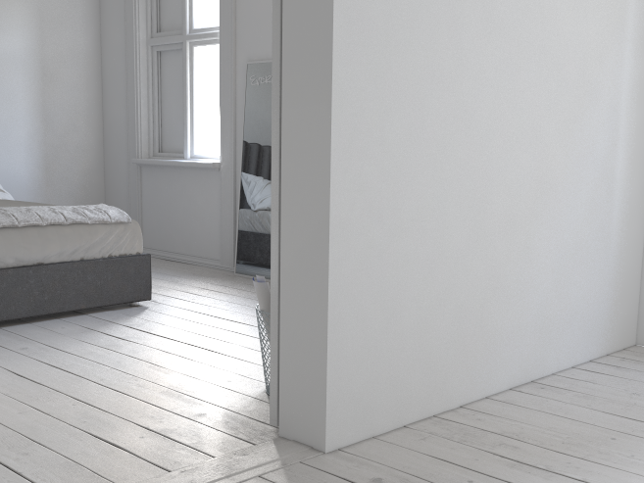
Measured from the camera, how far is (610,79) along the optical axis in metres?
3.96

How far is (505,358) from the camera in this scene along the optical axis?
11.7 feet

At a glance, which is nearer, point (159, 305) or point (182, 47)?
point (159, 305)

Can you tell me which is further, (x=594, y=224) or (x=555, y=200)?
(x=594, y=224)

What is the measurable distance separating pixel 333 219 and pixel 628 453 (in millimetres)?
1257

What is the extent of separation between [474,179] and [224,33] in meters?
3.70

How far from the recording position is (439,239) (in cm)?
316

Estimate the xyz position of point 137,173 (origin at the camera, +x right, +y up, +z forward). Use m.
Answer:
(-1.57, 0.57, 7.43)

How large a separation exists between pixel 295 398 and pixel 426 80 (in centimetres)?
117

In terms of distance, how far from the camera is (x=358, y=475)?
2.64m

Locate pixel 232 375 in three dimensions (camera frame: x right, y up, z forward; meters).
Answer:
(-0.39, -0.58, 3.73)

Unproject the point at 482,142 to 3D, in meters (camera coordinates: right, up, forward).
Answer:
(0.60, 0.37, 3.29)

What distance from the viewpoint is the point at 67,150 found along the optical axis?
7547 mm

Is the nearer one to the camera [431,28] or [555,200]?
[431,28]

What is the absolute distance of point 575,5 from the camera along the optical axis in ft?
12.1

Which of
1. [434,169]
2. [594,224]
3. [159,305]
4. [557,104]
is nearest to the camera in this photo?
[434,169]

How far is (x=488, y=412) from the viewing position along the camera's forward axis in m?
3.28

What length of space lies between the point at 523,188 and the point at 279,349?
1.26 meters

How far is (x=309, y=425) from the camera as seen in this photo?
287cm

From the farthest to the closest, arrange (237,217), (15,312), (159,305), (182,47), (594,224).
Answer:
(182,47), (237,217), (159,305), (15,312), (594,224)

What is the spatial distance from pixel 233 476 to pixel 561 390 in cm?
161

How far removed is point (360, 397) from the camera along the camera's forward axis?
293 centimetres

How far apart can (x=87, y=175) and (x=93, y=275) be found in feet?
9.77
